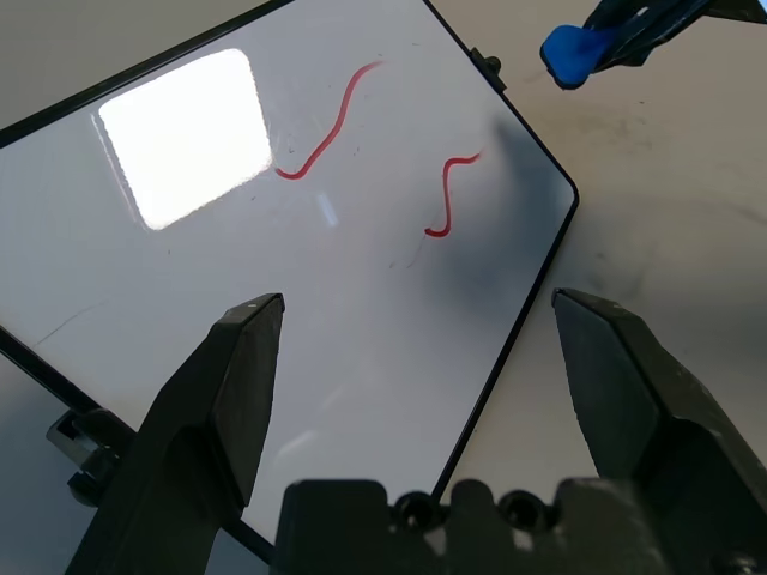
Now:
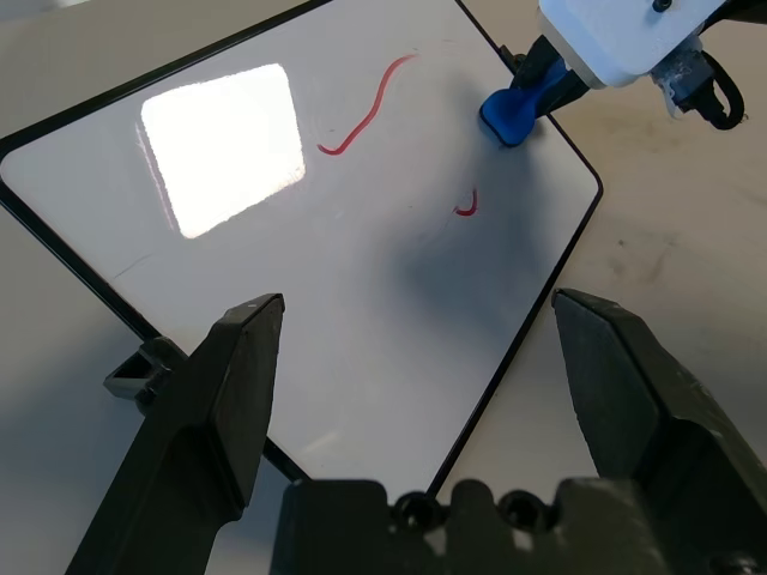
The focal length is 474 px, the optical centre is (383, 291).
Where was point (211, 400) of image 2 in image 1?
on the gripper
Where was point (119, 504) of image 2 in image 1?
on the gripper
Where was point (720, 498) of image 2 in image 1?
on the gripper
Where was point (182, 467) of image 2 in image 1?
on the gripper
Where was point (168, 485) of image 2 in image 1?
on the gripper
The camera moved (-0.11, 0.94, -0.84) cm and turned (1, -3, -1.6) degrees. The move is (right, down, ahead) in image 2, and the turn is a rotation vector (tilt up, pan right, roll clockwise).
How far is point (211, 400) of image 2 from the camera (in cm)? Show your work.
Match in image 1: it moves with the camera, so can't triangulate
Depth ≈ 5.5 cm
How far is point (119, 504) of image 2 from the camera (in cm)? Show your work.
Match in image 1: it moves with the camera, so can't triangulate
Depth ≈ 4.5 cm
